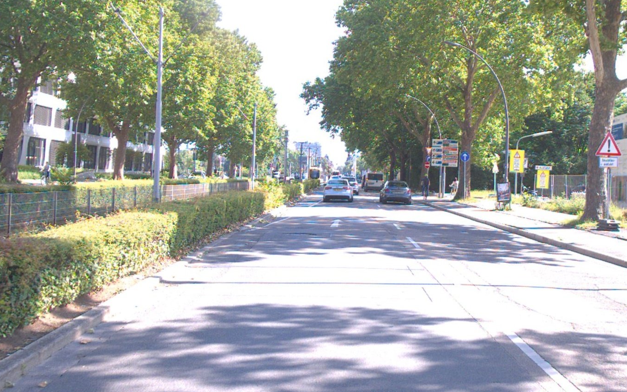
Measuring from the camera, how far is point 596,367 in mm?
6022

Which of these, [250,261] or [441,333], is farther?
[250,261]

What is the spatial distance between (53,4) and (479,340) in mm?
41865

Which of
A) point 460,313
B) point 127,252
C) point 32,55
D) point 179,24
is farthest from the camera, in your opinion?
point 179,24

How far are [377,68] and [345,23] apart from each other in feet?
13.1

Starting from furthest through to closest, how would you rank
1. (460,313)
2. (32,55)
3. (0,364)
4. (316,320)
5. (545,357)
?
(32,55)
(460,313)
(316,320)
(545,357)
(0,364)

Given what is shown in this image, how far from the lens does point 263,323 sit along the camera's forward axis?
7.65 metres

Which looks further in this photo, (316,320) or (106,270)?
(106,270)

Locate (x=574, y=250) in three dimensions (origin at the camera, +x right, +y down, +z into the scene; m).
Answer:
(6.11, 1.23, 17.16)

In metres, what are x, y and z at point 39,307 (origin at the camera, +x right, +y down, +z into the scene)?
(-2.53, 0.98, 7.06)

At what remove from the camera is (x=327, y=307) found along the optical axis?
845cm

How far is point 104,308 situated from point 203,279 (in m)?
2.72

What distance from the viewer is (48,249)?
23.8ft

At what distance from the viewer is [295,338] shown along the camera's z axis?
6999 millimetres

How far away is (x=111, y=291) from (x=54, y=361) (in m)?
3.09

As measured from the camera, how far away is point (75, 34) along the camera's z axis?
4456 cm

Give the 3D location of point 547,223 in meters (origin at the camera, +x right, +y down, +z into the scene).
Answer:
(8.02, 0.91, 25.12)

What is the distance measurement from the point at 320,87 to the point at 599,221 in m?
54.6

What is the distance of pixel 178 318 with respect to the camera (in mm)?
7761

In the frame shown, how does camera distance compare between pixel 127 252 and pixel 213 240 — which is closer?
pixel 127 252

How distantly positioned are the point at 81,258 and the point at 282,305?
225 centimetres

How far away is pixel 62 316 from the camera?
25.0 ft

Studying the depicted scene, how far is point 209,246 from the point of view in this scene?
1485 centimetres
